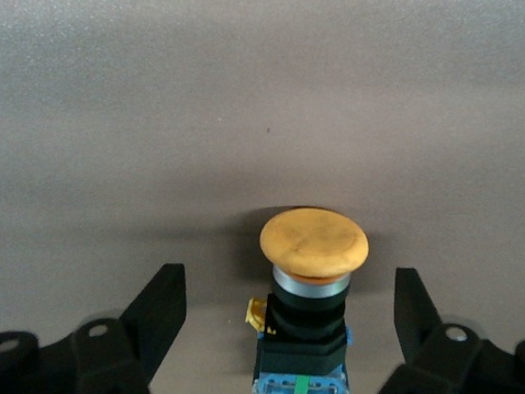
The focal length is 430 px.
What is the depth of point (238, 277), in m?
0.17
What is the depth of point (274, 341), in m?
0.15
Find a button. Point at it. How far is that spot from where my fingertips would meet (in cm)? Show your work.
Where the fingertips would meet: at (289, 297), depth ≈ 16.4 cm
Button: at (314, 244), depth ≈ 14.7 cm
Forward = object depth - fingertip depth = 14.7 - 16.4 = -1.7 cm
Right of the fingertips ≈ 1.0 cm
Down from the fingertips ≈ -2.5 cm
Straight-line distance = √(forward² + right² + down²) = √((-1.7)² + 1.0² + (-2.5)²) = 3.2 cm
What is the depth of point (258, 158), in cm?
16.2
